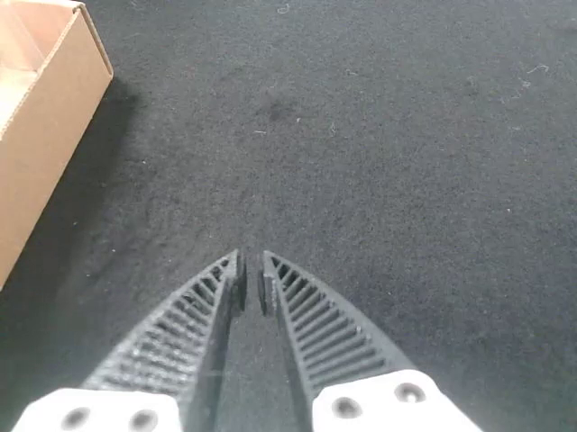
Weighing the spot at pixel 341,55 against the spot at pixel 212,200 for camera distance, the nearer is the spot at pixel 212,200.
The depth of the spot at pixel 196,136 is twenty-four centimetres.
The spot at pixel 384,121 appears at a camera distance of twenty-five centimetres.
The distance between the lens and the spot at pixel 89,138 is twenty-four centimetres.
